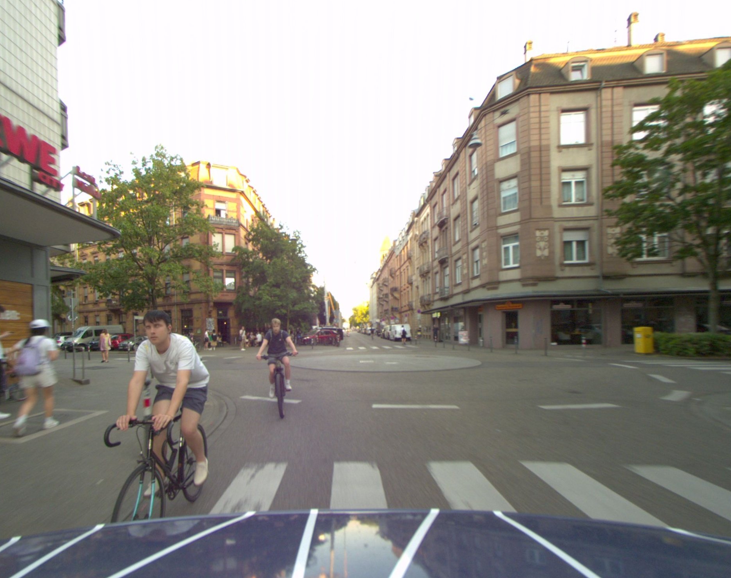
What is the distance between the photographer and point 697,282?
23.5 metres

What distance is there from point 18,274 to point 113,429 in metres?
7.49

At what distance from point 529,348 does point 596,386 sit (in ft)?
43.6

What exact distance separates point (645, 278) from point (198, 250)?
30328mm

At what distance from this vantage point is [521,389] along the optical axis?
9.38 m

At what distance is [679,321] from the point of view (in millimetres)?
23154

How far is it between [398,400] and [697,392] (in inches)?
292

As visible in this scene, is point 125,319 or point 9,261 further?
point 125,319

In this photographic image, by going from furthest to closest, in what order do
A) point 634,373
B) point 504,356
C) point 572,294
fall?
point 572,294 > point 504,356 > point 634,373

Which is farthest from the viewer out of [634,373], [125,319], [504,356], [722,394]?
[125,319]

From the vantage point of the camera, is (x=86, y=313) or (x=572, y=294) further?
(x=86, y=313)

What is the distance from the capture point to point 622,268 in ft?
76.4

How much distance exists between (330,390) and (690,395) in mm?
8353

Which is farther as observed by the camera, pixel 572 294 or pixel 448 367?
pixel 572 294

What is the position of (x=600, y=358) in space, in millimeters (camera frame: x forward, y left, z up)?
(18159, -10723, -3390)

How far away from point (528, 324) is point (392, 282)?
5180 cm

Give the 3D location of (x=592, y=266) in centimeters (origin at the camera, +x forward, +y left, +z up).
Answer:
(2336, -1292, 110)

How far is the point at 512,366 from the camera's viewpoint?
14.3m

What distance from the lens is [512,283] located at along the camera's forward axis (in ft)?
78.2

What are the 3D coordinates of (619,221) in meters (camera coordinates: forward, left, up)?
(20.36, -12.35, 3.15)

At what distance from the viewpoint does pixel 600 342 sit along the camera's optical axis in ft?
75.5

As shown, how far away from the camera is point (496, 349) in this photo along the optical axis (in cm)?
2383

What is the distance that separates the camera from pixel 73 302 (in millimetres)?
18618
